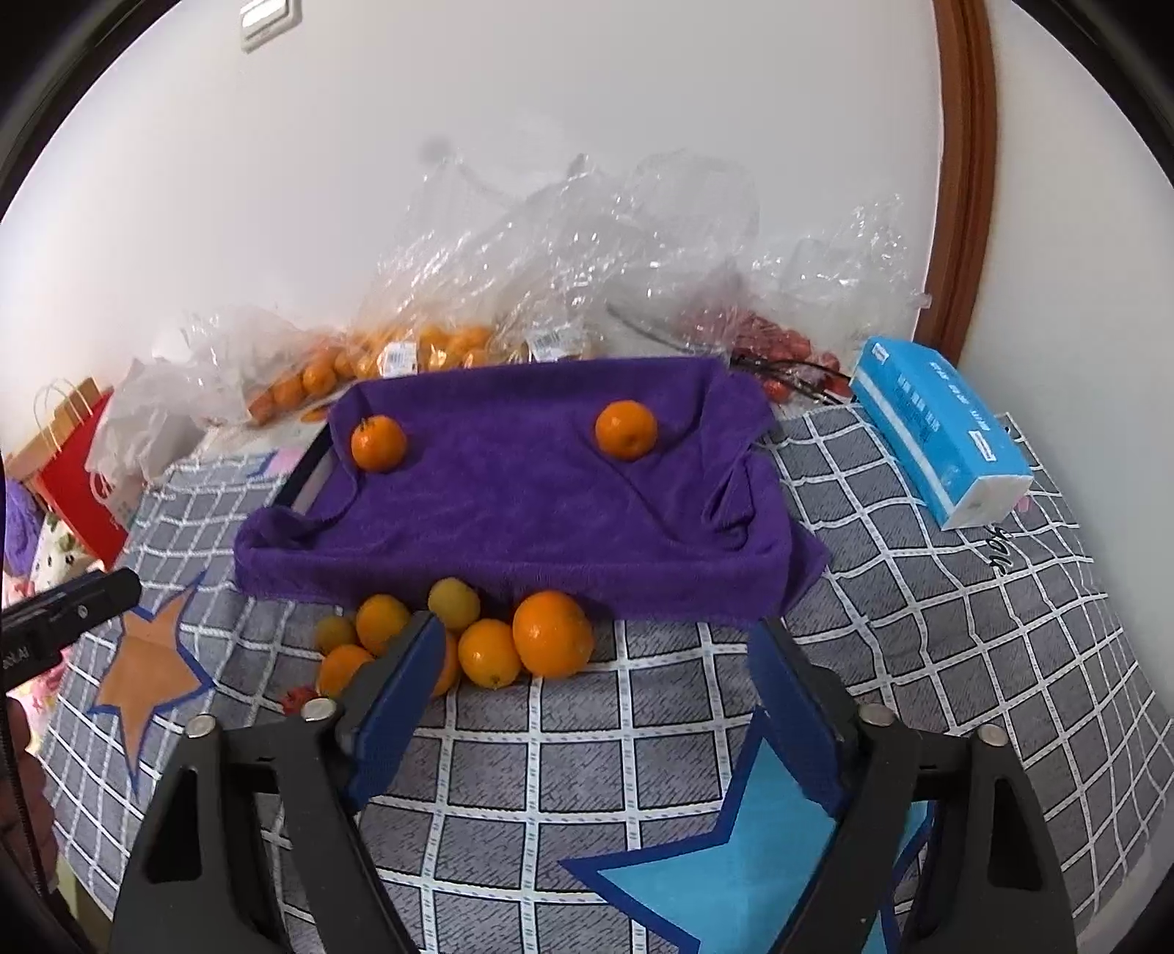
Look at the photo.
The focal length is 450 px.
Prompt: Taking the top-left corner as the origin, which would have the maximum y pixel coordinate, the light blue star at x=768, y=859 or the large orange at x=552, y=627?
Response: the light blue star

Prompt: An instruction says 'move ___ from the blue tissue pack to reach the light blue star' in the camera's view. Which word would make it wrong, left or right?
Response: right

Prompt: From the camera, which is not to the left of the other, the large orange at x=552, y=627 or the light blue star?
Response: the light blue star

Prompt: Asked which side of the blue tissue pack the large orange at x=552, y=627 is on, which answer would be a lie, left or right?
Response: right

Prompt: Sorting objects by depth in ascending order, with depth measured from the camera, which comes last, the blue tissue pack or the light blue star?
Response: the blue tissue pack

